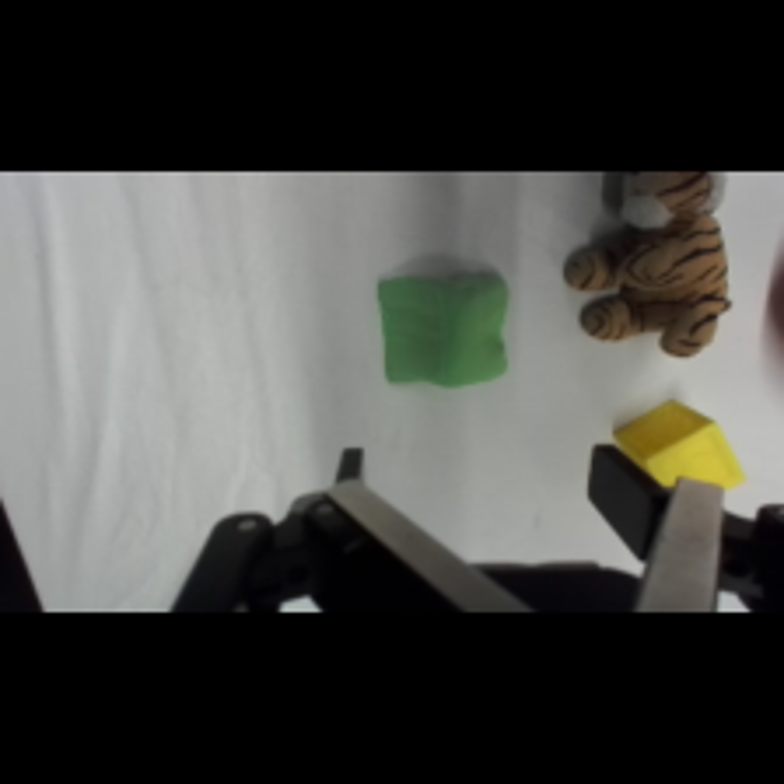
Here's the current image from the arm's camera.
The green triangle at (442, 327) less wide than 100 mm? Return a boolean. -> True
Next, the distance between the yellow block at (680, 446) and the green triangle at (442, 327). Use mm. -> 192
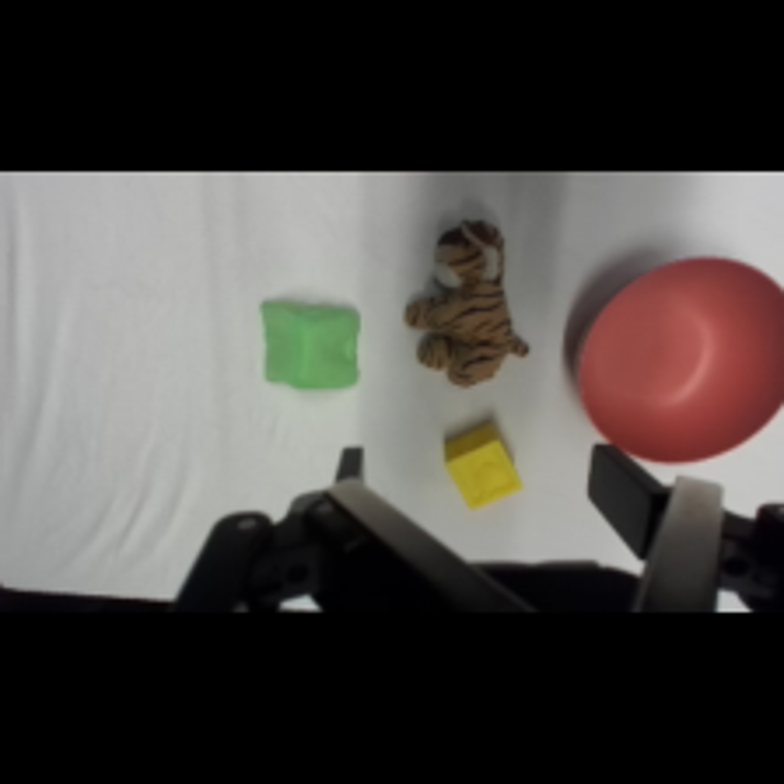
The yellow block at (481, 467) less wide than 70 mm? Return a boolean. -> True
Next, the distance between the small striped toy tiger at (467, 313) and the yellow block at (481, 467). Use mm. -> 144
